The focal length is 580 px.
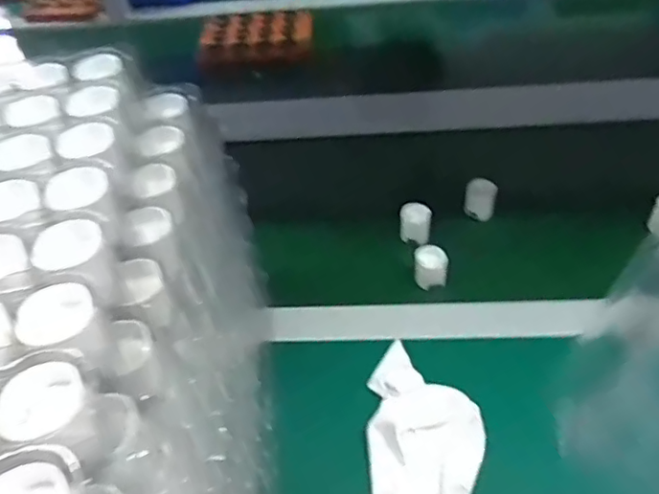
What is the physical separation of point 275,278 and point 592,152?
39.4 centimetres

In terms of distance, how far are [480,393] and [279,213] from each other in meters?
0.578

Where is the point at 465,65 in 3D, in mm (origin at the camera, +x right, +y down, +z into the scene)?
(304, -404, 1292)

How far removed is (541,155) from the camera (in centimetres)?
72.2

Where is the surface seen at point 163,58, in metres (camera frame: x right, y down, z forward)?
(-0.313, -0.355, 1.093)

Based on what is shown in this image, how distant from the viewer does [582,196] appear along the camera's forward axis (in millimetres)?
698

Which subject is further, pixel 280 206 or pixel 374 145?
pixel 280 206

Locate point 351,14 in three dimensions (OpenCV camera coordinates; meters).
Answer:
(0.057, -0.617, 1.540)

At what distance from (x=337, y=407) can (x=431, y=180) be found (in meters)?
0.449

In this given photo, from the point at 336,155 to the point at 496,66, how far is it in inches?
19.52

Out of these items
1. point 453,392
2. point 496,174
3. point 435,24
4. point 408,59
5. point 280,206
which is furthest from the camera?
point 408,59

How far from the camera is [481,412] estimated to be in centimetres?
48.5

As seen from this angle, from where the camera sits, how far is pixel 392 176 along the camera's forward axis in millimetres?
898

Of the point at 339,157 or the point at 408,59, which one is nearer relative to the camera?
the point at 339,157

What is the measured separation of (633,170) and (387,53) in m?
0.908

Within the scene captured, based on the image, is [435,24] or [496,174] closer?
[496,174]

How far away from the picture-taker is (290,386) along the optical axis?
514mm

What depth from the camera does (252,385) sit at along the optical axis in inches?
18.90

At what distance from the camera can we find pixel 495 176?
2.572 ft

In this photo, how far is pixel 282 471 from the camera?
495 mm

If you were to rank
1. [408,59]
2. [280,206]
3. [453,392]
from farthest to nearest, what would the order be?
[408,59], [280,206], [453,392]

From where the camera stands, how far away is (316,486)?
496 millimetres
